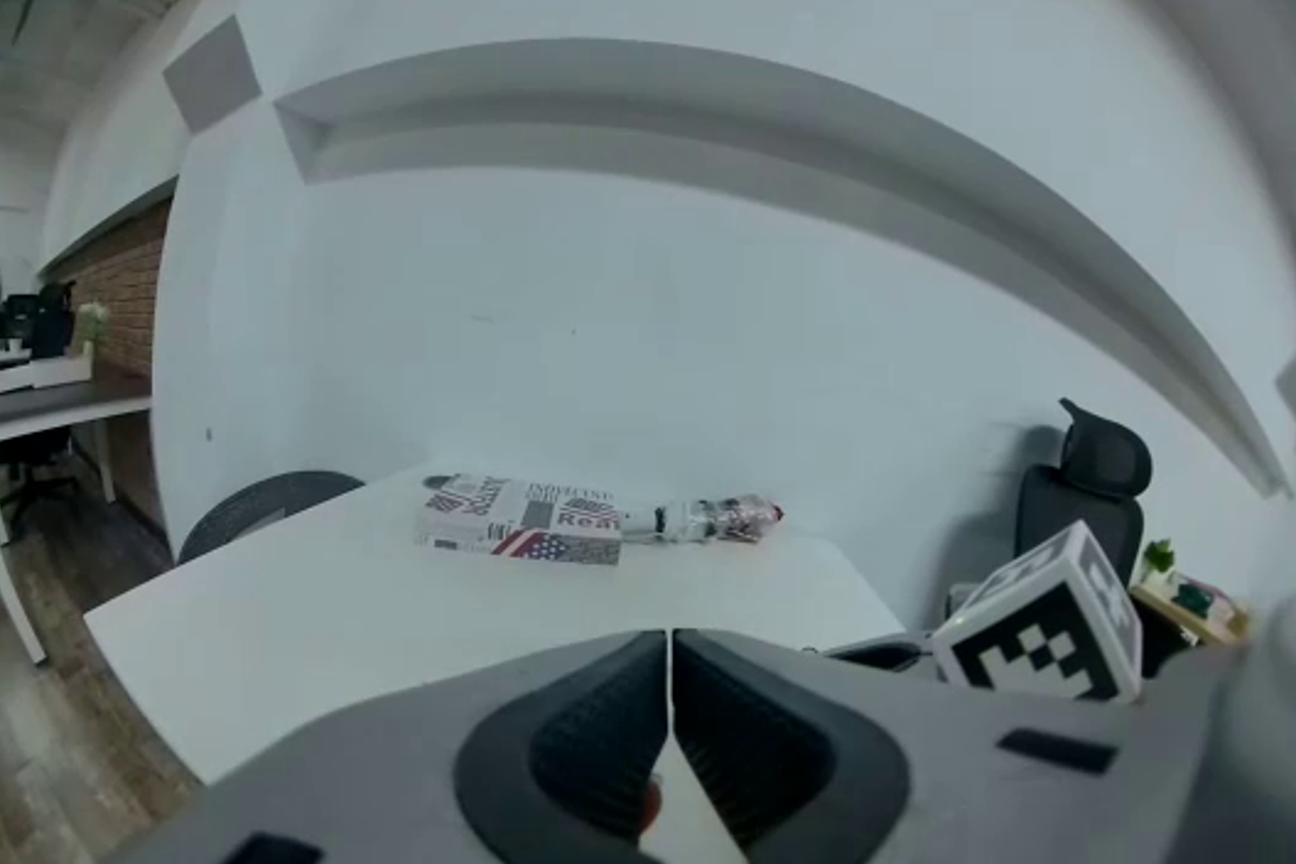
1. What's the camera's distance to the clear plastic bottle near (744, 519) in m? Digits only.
0.586
